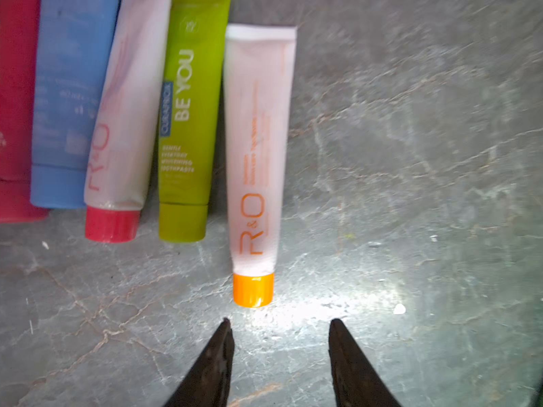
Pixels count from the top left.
### Please report the distance between the fingertips and the toothpaste tube. Roughly is fine.
4 inches

